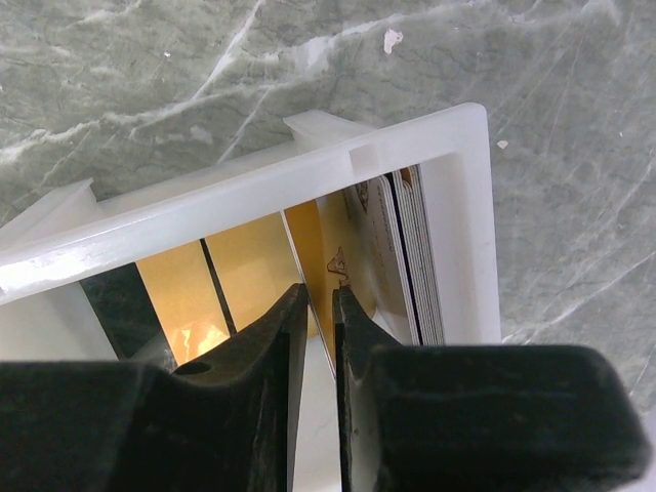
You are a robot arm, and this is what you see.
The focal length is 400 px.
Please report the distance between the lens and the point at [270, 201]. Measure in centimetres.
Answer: 9.5 centimeters
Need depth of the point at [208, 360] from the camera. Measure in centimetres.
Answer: 7.9 centimeters
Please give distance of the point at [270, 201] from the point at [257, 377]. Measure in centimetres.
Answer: 4.4 centimeters
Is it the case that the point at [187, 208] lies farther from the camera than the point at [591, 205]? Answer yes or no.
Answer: no
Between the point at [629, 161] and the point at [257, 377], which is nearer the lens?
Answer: the point at [257, 377]
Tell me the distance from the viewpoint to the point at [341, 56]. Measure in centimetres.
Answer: 16.3 centimeters
